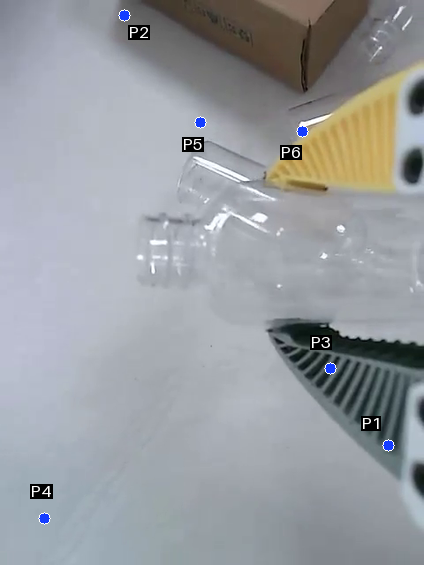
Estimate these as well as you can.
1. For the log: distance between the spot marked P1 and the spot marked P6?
about 191 mm
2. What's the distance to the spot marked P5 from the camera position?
about 244 mm
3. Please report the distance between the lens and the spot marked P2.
about 267 mm
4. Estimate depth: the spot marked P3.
about 101 mm
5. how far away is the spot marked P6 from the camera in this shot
about 230 mm
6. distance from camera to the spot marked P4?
about 230 mm
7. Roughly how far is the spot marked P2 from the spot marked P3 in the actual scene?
about 275 mm
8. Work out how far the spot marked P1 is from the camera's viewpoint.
about 81 mm
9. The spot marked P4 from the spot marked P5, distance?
about 251 mm
